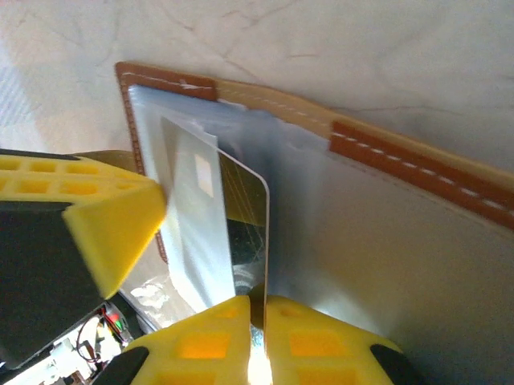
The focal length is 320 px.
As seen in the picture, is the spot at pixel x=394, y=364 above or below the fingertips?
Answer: below
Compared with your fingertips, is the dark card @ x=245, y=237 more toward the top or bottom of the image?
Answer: top
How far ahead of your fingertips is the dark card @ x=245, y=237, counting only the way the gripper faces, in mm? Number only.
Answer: 10
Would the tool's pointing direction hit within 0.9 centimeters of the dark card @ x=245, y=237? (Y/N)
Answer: N
